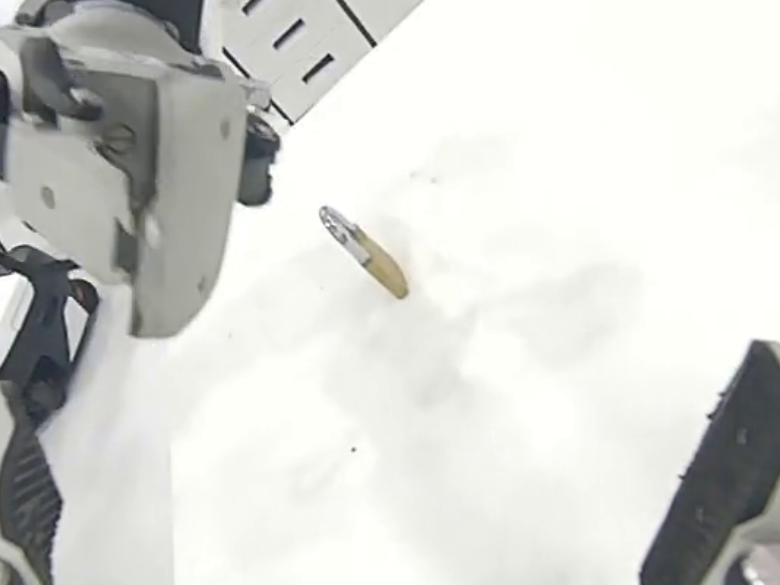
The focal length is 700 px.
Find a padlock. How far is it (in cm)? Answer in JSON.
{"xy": [363, 247], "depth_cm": 39.6}
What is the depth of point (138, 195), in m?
0.153
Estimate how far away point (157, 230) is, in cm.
15.4
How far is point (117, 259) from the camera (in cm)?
15.7
